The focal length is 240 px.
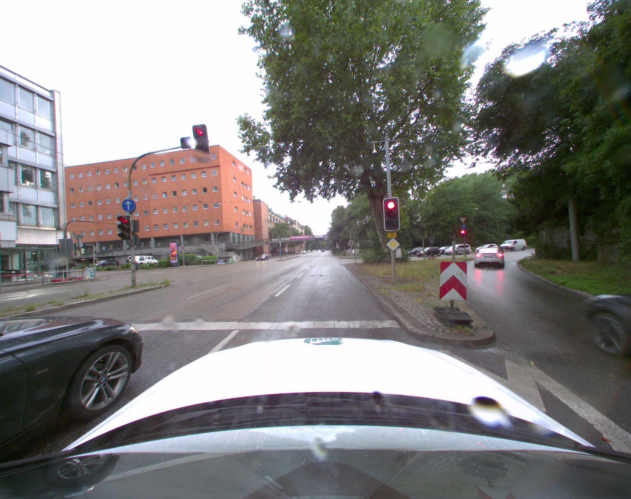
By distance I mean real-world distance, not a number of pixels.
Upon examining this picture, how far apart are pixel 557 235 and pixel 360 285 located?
18.6m

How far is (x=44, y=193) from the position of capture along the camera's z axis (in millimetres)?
22531

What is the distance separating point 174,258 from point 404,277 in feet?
138

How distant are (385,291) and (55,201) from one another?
1291 inches

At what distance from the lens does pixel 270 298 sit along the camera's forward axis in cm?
768

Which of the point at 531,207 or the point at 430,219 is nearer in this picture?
the point at 531,207

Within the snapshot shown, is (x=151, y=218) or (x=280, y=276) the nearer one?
(x=280, y=276)

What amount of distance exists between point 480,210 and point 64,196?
72.3 meters

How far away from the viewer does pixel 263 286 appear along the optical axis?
10648mm

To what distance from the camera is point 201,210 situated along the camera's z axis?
57257 mm

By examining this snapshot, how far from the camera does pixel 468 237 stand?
2398 inches

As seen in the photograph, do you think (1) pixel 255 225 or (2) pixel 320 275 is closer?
(2) pixel 320 275

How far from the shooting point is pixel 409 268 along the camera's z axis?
46.5 feet

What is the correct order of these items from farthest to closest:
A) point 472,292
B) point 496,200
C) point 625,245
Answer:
point 496,200, point 625,245, point 472,292

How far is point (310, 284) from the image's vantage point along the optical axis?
10.8 m

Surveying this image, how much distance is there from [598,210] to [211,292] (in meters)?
22.4

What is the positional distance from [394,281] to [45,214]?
33.8 metres

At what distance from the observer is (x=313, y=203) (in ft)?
85.1

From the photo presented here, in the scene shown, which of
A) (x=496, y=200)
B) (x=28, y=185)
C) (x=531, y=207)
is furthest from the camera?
(x=496, y=200)

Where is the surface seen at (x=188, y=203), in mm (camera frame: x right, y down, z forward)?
(-32316, -10802, 57855)

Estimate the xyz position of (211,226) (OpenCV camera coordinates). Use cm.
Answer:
(-2601, -508, 5676)

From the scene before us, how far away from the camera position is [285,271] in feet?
60.4

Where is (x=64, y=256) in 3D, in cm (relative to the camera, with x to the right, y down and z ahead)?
(-2056, 68, 1899)
